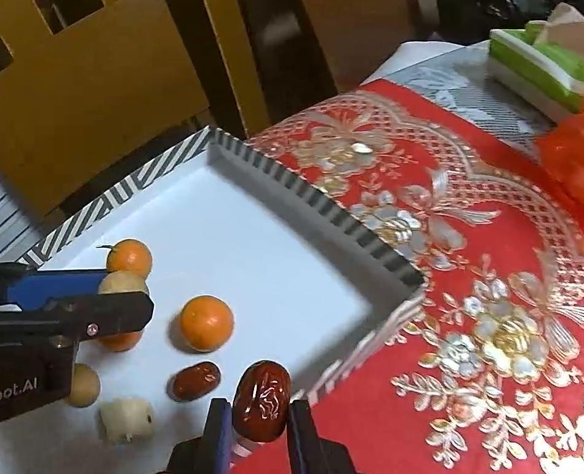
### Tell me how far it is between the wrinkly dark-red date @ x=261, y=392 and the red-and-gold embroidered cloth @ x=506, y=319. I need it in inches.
My estimate is 6.7 in.

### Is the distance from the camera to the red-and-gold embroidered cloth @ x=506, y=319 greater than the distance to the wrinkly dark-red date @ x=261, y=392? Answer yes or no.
Yes

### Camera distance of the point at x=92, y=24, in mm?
I'd say 480 mm.

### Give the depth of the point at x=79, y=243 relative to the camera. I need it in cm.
Approximately 27.9 cm.

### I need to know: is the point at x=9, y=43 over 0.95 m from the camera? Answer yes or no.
No

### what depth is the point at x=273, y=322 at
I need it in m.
Its depth is about 0.221 m.

